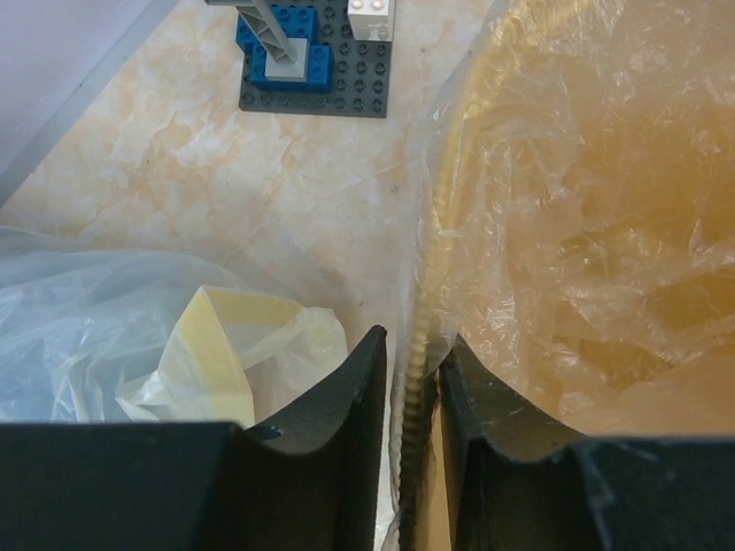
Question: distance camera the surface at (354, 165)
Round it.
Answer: 43 centimetres, roughly.

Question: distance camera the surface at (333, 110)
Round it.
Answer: 43 centimetres, roughly.

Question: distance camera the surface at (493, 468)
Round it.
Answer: 6 centimetres, roughly.

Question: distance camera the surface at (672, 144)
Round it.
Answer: 19 centimetres, roughly.

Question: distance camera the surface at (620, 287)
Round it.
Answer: 23 centimetres, roughly.

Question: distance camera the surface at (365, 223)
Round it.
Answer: 42 centimetres, roughly.

